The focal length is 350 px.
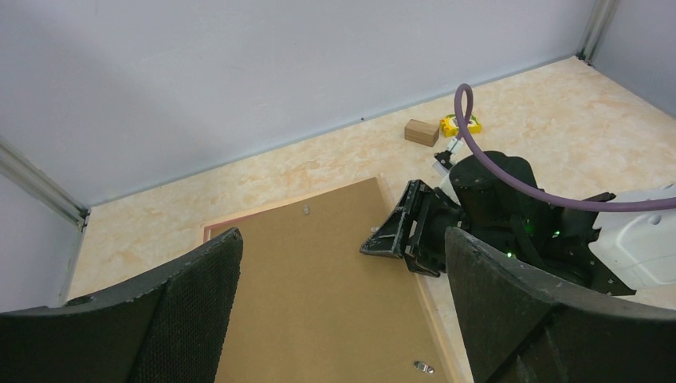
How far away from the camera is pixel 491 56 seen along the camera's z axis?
29.35 inches

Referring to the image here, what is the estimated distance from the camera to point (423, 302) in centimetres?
47.2

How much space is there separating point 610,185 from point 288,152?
57.1 centimetres

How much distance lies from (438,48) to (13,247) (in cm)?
84.7

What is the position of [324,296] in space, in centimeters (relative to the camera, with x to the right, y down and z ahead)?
(-2.7, 15.2, 50.1)

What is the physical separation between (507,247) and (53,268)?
30.16 inches

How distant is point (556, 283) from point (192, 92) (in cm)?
65.6

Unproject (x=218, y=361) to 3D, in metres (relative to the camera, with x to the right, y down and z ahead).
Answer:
(-0.044, 0.059, 0.120)

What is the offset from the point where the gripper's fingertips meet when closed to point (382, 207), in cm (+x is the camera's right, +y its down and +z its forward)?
(6.5, 0.7, 43.8)

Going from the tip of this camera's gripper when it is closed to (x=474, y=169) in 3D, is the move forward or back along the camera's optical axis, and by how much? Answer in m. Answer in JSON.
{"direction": "forward", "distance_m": 0.174}

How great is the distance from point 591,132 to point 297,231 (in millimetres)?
558

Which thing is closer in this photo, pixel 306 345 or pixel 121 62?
pixel 306 345

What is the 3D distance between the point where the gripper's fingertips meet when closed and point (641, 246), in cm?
23.2

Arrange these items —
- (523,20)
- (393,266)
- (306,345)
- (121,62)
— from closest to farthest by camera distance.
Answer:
(306,345) → (393,266) → (121,62) → (523,20)

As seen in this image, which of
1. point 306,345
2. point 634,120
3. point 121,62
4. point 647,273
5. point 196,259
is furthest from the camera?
point 634,120

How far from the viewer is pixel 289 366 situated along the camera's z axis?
0.446 m

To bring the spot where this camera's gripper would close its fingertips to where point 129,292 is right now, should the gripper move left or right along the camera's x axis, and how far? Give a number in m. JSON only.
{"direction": "left", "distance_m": 0.049}

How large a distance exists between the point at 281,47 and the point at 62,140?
42.7 centimetres

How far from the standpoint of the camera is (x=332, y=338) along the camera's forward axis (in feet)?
1.513

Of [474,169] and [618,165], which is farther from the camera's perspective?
[618,165]

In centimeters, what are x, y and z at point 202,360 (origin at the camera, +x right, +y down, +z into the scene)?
(-4.4, 5.2, 10.6)

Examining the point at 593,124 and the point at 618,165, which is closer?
the point at 618,165

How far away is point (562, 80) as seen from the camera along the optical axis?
28.67 inches

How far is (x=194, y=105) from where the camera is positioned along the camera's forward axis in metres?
0.635

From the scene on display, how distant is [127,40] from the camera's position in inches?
20.86

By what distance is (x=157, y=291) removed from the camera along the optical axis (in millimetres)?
81

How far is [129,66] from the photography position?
0.558 meters
